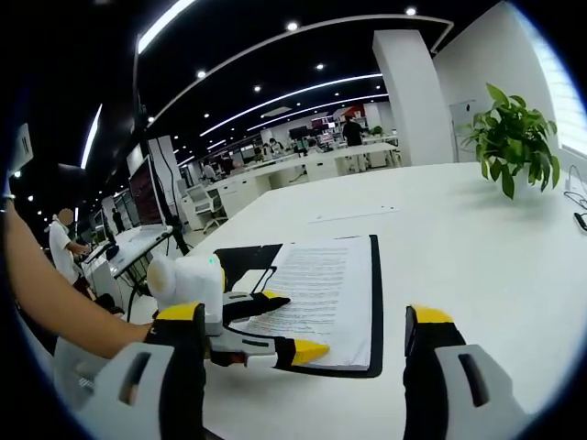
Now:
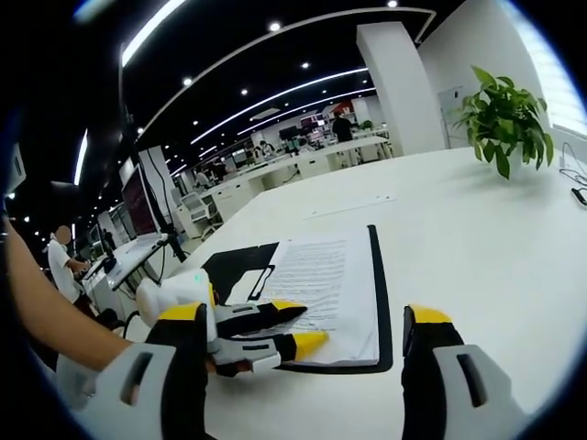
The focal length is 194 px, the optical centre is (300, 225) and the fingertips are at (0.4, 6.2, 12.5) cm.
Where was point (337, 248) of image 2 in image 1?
[339, 255]
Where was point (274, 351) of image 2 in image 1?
[273, 351]
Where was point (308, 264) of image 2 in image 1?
[309, 268]
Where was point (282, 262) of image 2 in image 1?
[284, 264]
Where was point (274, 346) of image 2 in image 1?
[274, 347]
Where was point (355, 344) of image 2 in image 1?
[349, 349]
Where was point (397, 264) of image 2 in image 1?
[395, 275]
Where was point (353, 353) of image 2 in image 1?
[347, 358]
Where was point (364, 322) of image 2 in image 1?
[359, 329]
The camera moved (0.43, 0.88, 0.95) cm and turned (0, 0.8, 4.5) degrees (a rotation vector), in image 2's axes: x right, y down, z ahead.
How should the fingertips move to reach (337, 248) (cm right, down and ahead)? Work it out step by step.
Match in image 1: (339, 255)
Lens distortion: small
Corrected for the turn = (339, 255) rotated by (0, -0.8, -4.5) degrees = (338, 252)
Parallax in y = 252 - 248 = 4 px, too small to triangulate
Estimated depth ~ 36.8 cm
Right of the camera ~ 7.1 cm
Down from the camera ~ 4.6 cm
Offset = (right, down, depth) - fingertips = (7.1, 4.6, 36.8) - (0.4, 6.2, 12.5) = (6.7, -1.6, 24.3) cm
Is that point where the fingertips would close? no
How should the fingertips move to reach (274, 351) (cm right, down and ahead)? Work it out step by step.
Match in image 1: (273, 351)
Lens distortion: too large to triangulate
Estimated depth ~ 15.7 cm
Right of the camera ~ -2.5 cm
Down from the camera ~ 12.2 cm
Offset = (right, down, depth) - fingertips = (-2.5, 12.2, 15.7) - (0.4, 6.2, 12.5) = (-2.9, 6.0, 3.2) cm
Is that point where the fingertips would close? no
